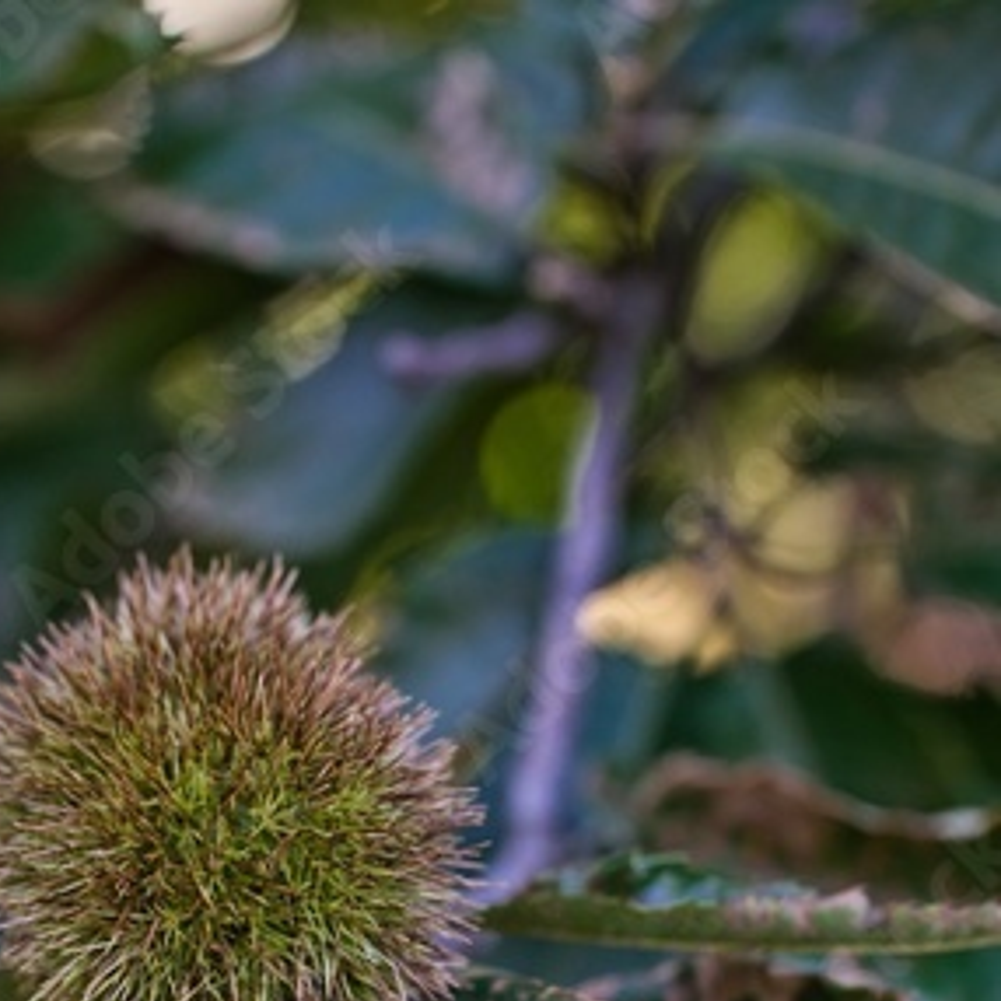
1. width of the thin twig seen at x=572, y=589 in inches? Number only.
0.2
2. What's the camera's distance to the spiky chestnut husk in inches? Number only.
13.6
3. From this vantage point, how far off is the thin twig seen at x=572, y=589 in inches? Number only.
17.2
